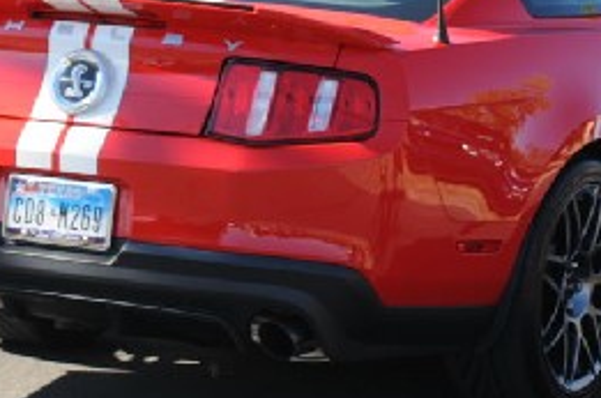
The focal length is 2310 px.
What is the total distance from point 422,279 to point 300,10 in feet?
2.74

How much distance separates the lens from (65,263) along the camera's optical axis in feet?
20.0

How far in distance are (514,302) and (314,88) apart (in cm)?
92

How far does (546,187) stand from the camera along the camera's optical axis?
6.47 m

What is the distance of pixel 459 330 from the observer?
6.27 m

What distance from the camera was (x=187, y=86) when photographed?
6.06 metres

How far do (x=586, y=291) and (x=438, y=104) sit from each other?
966 mm

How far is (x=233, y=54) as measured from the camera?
237 inches

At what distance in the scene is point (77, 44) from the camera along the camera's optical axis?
621cm

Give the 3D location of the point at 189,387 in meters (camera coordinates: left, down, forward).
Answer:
(0.33, 0.57, 7.07)

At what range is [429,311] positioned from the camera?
6.17m

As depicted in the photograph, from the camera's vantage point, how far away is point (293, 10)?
20.7ft

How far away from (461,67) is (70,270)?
1.18 meters

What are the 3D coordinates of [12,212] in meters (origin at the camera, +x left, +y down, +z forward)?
(0.77, 0.04, 6.22)

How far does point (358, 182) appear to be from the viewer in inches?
234

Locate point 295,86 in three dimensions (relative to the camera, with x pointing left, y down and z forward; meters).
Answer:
(0.01, -0.29, 6.00)

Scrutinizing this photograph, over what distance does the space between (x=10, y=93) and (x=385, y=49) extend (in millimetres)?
1044

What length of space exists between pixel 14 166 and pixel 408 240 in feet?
3.52
